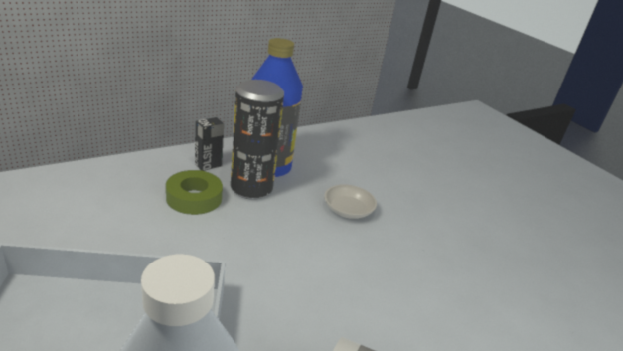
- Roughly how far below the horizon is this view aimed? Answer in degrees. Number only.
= 31
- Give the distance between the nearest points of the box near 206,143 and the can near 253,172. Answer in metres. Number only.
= 0.035
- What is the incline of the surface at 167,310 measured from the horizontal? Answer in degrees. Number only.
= 90
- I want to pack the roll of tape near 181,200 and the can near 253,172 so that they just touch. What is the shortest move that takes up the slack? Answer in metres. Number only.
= 0.014
